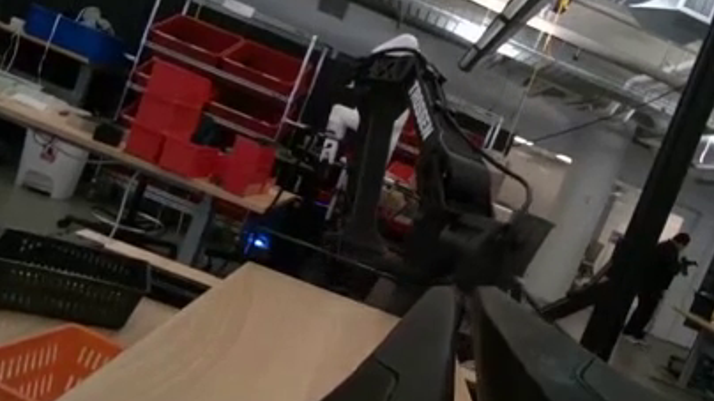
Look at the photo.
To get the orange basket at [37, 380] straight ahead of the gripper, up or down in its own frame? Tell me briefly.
Move down.
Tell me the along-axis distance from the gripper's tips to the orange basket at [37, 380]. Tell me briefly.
It's 261 mm.
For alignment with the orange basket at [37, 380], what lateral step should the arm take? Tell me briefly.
Maybe 296 mm left.
